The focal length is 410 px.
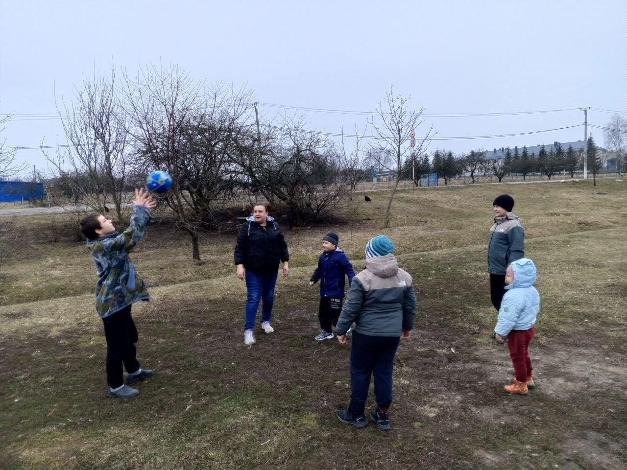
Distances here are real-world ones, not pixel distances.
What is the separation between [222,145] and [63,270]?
6310 millimetres

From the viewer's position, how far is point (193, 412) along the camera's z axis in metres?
3.55

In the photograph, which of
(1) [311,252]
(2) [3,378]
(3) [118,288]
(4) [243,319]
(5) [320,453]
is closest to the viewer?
(5) [320,453]

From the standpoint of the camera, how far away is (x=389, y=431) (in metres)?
3.21

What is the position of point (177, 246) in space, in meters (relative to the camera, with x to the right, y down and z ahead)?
(-4.70, 0.38, 14.19)

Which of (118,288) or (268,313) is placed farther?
(268,313)

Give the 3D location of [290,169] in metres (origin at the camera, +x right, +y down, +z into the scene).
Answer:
(-0.93, -2.67, 16.73)

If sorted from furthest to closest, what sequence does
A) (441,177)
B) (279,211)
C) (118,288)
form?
(441,177) > (279,211) > (118,288)

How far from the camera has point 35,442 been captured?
321cm

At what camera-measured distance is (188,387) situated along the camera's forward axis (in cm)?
402

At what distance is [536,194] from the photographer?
96.0ft

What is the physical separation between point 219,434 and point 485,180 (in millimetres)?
47789

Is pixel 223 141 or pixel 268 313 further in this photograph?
pixel 223 141

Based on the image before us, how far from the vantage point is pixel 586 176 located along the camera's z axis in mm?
39375

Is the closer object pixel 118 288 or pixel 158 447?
pixel 158 447

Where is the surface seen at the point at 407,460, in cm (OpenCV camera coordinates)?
(65, 157, 287)

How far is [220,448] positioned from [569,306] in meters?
5.63

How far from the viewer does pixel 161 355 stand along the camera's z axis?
4895mm

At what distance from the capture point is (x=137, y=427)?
336cm

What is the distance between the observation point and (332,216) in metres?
18.7

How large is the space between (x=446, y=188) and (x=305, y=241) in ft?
64.4

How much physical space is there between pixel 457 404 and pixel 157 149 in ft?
30.0

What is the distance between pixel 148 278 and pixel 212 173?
5.32 m
